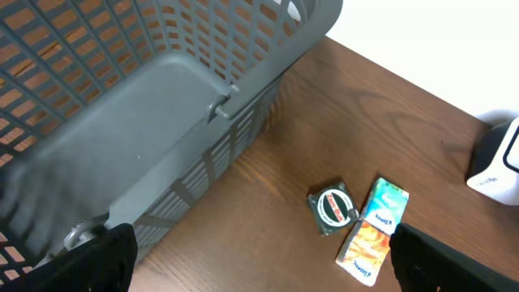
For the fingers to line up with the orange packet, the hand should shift 0.148m right.
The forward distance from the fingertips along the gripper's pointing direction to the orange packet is 0.201m.
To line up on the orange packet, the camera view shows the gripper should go down.
